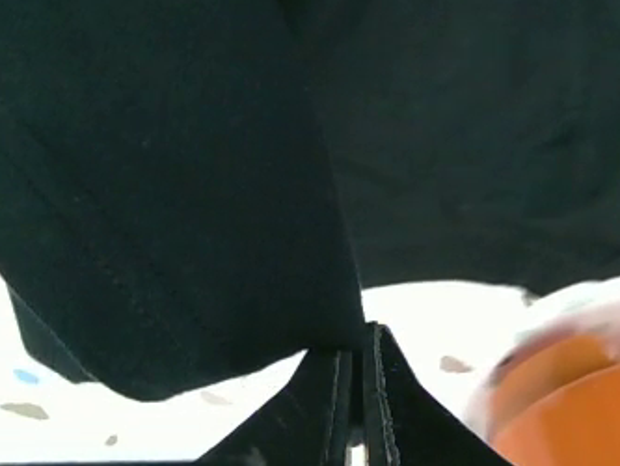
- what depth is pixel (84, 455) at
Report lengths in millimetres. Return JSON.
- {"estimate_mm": 386}
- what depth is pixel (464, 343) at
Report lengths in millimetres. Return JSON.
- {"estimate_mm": 355}
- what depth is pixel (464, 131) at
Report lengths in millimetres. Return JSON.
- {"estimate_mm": 266}
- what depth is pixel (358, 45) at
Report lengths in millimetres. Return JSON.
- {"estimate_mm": 240}
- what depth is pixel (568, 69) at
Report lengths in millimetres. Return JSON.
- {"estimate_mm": 253}
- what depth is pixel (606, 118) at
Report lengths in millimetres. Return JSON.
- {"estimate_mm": 264}
